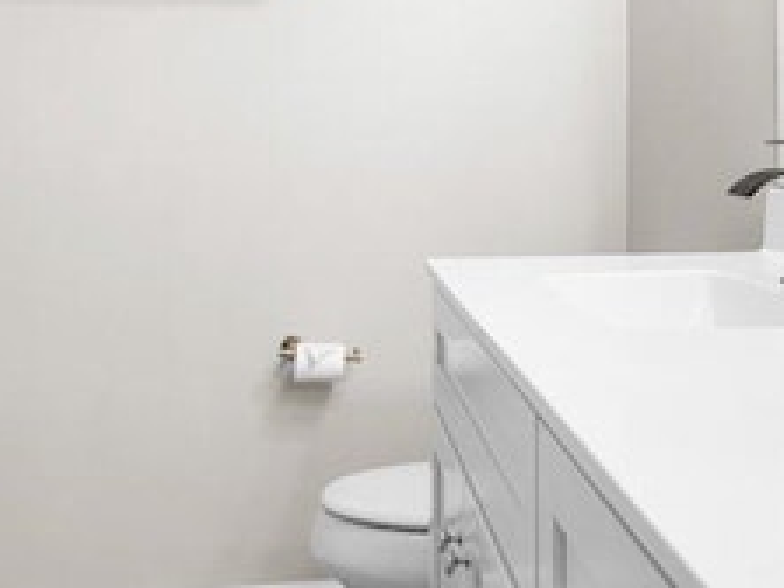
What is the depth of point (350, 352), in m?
2.266
